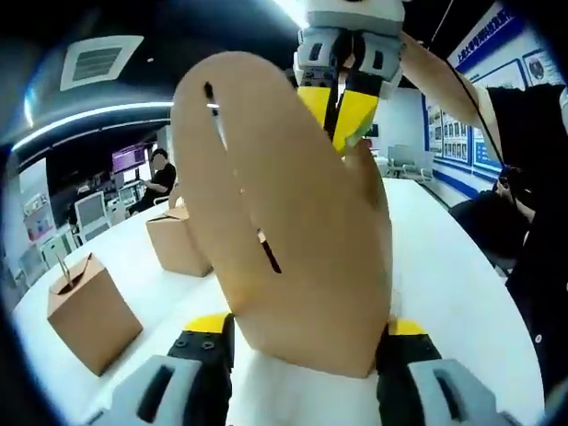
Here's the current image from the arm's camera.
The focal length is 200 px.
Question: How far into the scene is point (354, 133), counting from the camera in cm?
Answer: 9 centimetres

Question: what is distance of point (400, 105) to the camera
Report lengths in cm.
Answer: 329 centimetres

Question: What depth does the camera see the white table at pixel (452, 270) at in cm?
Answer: 17 centimetres

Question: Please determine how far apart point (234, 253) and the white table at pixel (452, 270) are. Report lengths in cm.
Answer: 25 centimetres

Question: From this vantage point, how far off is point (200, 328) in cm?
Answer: 8 centimetres

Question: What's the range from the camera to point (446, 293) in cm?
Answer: 14 centimetres

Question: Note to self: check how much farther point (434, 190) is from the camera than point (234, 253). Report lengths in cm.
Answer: 275 centimetres

